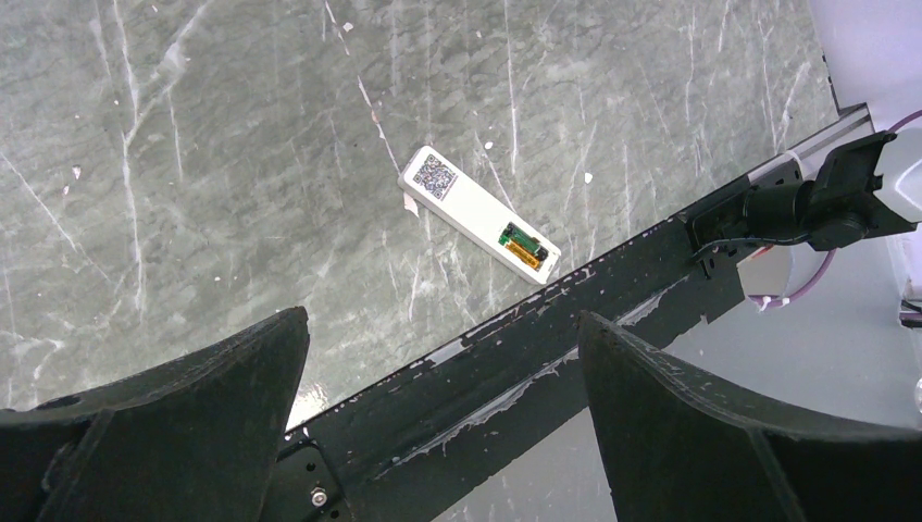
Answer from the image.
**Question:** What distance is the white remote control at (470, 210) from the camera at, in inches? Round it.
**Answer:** 15

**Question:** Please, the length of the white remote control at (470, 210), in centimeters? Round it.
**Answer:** 15

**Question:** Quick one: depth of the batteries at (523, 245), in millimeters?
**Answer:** 388

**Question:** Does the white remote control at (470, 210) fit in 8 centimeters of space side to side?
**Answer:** Yes.

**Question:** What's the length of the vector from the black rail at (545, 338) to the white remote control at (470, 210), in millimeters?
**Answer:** 137

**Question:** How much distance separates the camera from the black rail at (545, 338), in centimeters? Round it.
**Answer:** 42

